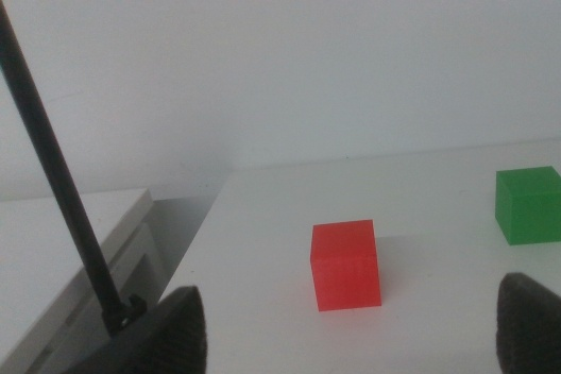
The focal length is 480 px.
Question: How far does the arm still need to advance before the fingertips are even with the red cube at (343,256)? I need it in cm. No need to be exact. Digits only.
Answer: 22

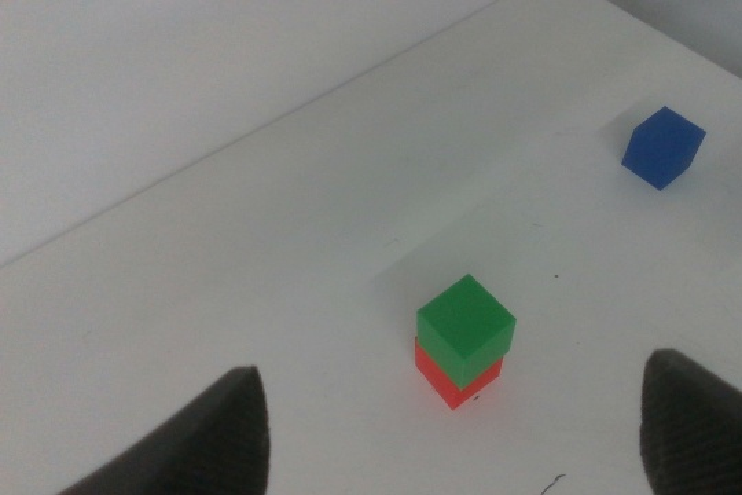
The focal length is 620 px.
Question: How far does the arm still need to advance before the fingertips are even with the green cube at (465,322)? I need it in cm. No need to be exact. Digits only.
Answer: 28

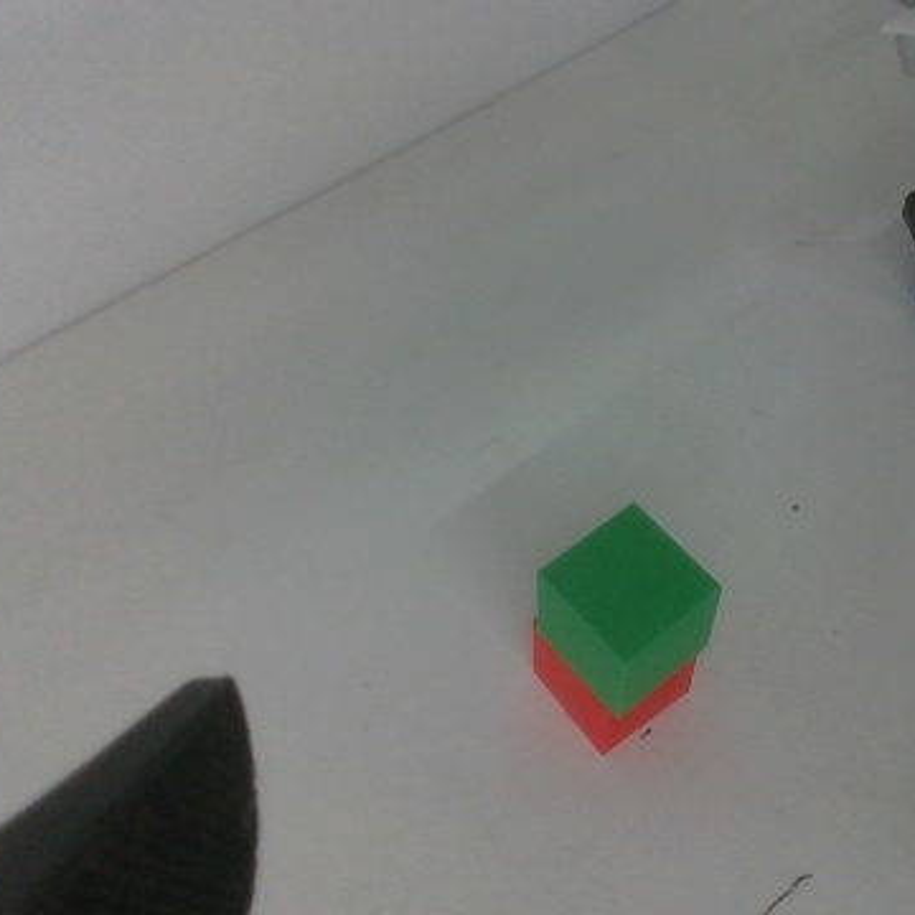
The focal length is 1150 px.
Question: How far does the arm still need to advance before the fingertips are even with the green cube at (626,588)? I need it in cm. No need to be exact. Digits only.
Answer: 28

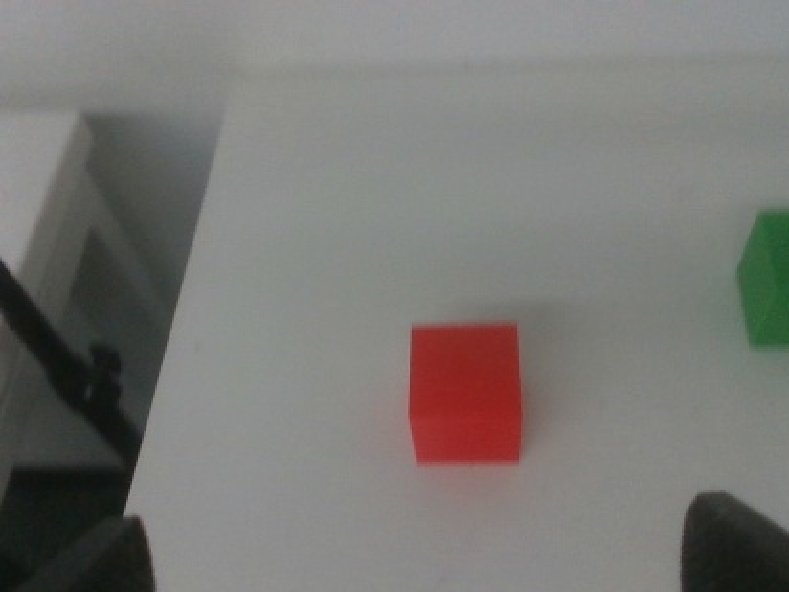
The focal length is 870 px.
Question: How far does the arm still need to advance before the fingertips are even with the red cube at (464,412)? I need it in cm. No need to be exact. Digits only.
Answer: 25

